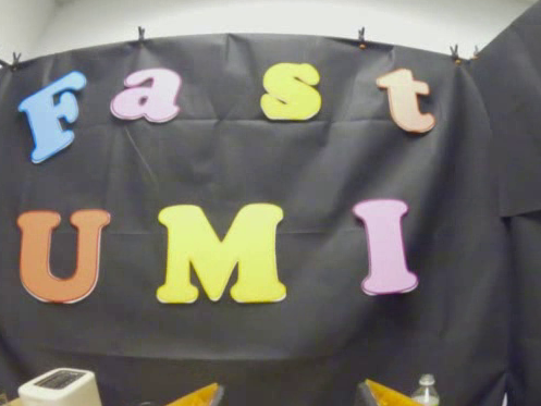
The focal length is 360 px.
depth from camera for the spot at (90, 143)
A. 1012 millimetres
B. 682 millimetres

A.

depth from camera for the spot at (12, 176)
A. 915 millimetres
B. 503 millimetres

A.

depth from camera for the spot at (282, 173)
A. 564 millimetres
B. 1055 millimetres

B.

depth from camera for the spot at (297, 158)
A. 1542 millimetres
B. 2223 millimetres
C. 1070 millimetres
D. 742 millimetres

C.

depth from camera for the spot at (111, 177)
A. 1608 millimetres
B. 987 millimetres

B.

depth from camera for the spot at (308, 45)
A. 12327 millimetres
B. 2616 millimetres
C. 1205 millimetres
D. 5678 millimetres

C.

